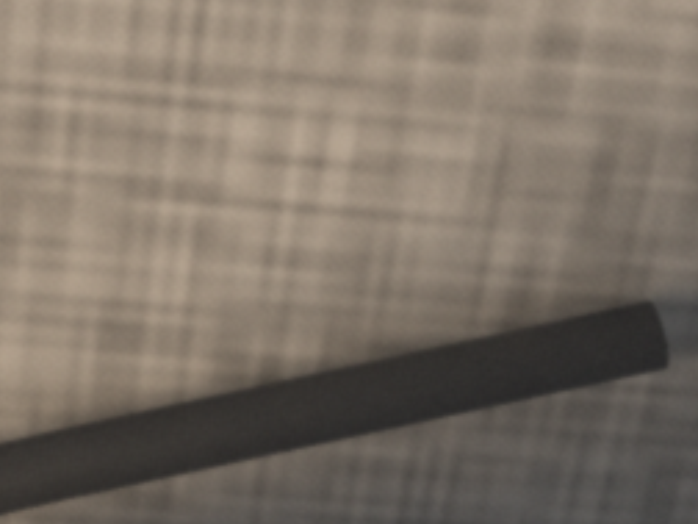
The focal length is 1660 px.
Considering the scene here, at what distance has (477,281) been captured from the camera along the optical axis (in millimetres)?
123

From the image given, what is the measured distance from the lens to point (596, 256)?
0.123 m

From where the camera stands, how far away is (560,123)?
119 mm

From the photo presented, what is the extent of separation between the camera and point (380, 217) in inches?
4.72

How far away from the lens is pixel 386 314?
12.3 centimetres

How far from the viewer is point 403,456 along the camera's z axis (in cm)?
12.8

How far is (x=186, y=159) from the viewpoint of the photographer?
0.381 ft

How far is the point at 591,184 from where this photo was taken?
0.121 meters
